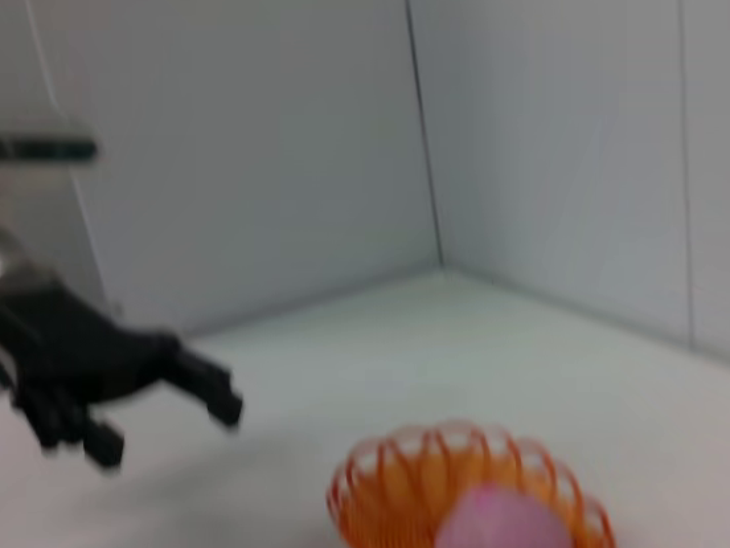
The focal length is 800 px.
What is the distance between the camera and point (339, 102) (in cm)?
91.7

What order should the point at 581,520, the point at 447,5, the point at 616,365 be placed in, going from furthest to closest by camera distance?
the point at 447,5 > the point at 616,365 > the point at 581,520

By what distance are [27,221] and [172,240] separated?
0.383 meters

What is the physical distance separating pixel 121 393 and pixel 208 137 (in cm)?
46.5

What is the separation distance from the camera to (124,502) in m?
0.579

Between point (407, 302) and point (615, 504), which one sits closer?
point (615, 504)

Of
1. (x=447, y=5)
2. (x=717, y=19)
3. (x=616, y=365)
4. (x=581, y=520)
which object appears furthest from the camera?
(x=447, y=5)

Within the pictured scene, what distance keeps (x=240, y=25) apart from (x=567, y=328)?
0.463m

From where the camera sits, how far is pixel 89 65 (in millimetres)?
801

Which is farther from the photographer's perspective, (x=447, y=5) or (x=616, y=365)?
(x=447, y=5)

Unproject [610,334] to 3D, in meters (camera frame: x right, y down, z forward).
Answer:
(0.223, 0.055, 0.729)

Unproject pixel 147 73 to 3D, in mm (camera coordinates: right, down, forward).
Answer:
(-222, -205, 824)

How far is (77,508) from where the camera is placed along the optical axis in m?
0.582

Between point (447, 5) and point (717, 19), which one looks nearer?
point (717, 19)

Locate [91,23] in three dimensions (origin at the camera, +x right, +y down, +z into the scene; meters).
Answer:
(-0.268, -0.246, 0.794)

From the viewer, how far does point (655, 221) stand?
26.38 inches

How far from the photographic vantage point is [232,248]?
0.905 metres

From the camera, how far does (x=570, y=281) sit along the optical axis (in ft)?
2.624

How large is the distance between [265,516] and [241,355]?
0.317 m

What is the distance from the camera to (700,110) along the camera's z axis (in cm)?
59.6

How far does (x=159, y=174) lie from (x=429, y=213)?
1.095ft

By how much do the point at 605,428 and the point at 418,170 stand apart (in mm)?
485

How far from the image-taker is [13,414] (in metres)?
0.775
